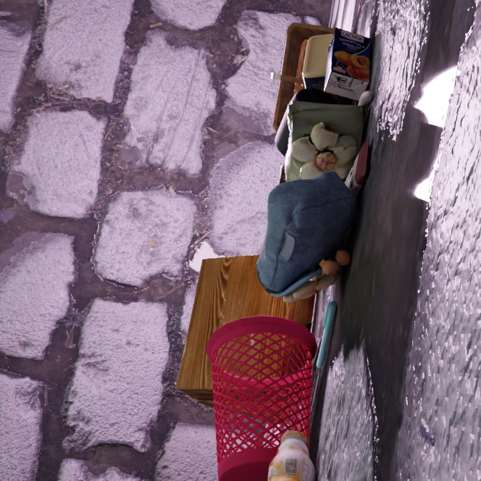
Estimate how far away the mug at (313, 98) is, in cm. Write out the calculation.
Edge pixels: (276, 147), (332, 94)
Physical size ≈ 12.2 cm
Size in pixels = √((332 − 276)² + (147 − 94)²) = 77 px
Focal length ≈ 660 px
Depth = focal length × physical size ÷ size in pixels = 660 × 12.2 ÷ 77 = 104.6 cm
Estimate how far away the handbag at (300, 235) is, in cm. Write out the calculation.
Edge pixels: (310, 179), (289, 295)
Physical size ≈ 15.9 cm
Size in pixels = √((310 − 289)² + (295 − 179)²) = 118 px
Depth = focal length × physical size ÷ size in pixels = 660 × 15.9 ÷ 118 = 88.9 cm
